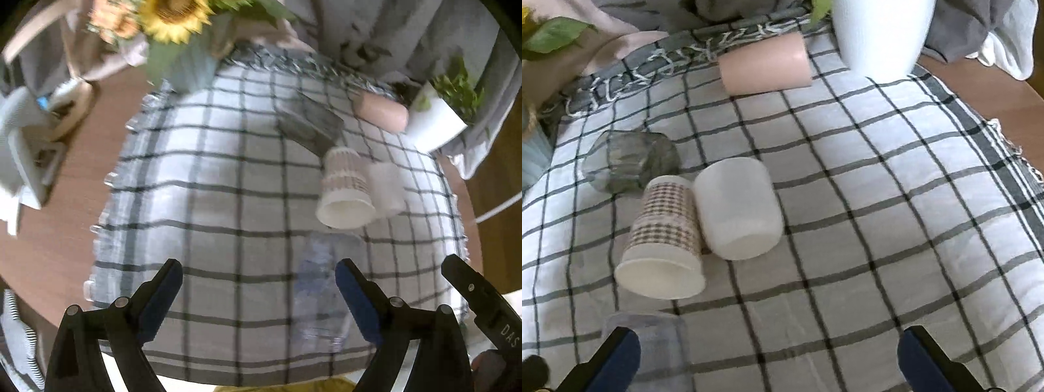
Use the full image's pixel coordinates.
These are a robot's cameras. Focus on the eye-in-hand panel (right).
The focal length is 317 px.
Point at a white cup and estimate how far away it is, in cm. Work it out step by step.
Position in the image: (738, 207)
Endpoints: (726, 158), (750, 258)
Apparent span = √((750 - 726)² + (258 - 158)²) = 103 px
Actual span ≈ 8.3 cm
Distance = focal length × actual span / apparent span = 317 × 8.3 / 103 = 25.5 cm
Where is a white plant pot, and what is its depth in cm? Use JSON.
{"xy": [885, 20], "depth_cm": 27.4}
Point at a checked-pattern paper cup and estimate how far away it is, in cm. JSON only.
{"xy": [661, 246], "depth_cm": 22.1}
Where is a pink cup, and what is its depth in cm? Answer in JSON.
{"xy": [764, 63], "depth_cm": 32.9}
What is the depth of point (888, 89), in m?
0.348
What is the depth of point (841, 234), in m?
0.272
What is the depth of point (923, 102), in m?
0.330
